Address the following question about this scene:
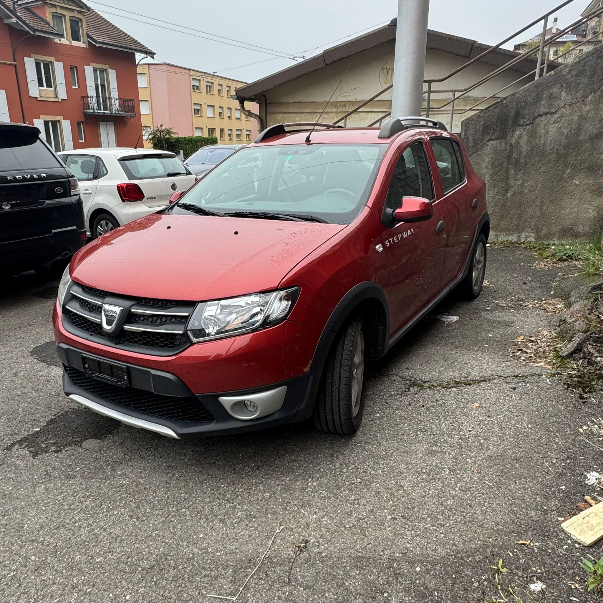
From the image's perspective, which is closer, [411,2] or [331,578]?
[331,578]

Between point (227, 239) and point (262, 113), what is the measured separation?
11179 millimetres

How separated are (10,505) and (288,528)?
1.33 meters

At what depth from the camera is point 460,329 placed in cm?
475

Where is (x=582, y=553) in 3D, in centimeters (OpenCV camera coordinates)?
(115, 103, 220)

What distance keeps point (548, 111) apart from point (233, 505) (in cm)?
724

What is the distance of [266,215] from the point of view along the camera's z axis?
129 inches

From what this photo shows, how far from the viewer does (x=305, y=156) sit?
3.77m

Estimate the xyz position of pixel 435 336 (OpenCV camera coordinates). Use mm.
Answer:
(1139, 298, 4590)

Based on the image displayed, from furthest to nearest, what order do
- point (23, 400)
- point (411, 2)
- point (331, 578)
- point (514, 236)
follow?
1. point (514, 236)
2. point (411, 2)
3. point (23, 400)
4. point (331, 578)

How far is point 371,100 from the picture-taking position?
34.8ft

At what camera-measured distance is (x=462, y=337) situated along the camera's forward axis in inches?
179

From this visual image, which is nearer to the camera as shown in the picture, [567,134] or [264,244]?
[264,244]

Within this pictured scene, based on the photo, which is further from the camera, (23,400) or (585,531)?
(23,400)

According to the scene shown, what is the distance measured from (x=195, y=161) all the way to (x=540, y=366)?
36.8 ft

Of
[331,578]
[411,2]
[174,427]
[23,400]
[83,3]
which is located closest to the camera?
[331,578]

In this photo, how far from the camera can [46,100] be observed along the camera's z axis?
1207 inches

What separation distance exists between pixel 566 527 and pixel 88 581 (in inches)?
78.9

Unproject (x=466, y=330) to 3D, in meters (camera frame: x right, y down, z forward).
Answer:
(1.45, 0.25, 4.72)

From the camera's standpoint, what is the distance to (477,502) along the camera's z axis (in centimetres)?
251

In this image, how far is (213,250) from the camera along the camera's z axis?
9.26 feet

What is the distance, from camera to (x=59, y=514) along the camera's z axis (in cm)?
248

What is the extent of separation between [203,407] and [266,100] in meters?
11.9
